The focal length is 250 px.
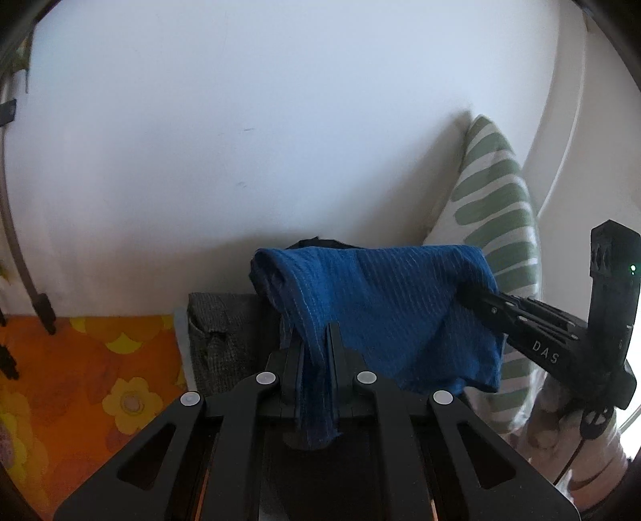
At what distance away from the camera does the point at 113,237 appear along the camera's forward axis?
0.181 meters

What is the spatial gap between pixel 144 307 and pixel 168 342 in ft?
0.179

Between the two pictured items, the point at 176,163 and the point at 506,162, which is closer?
the point at 176,163

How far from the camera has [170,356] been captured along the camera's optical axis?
22.4cm

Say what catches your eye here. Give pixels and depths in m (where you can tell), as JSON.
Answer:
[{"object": "blue pinstriped pants", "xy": [381, 313]}, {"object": "plain white wall", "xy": [240, 140], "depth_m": 0.197}, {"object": "orange floral cover", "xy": [80, 381]}]

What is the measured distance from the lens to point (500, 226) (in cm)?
29.1

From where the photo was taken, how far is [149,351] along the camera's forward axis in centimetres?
21.5

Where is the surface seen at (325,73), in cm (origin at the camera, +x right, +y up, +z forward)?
(1.0, 18.8, 18.7)

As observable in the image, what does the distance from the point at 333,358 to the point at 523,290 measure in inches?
13.32

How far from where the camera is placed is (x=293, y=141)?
0.223 meters

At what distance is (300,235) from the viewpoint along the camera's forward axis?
303mm

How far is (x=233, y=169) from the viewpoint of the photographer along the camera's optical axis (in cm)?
21.2

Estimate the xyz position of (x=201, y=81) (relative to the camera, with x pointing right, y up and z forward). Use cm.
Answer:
(-9.4, 15.1, 14.4)

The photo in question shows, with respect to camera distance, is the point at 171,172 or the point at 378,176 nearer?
the point at 171,172

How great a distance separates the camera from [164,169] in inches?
6.94

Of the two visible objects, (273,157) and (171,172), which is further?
(273,157)

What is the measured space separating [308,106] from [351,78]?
6.0 cm

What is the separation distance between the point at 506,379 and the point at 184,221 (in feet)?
1.556
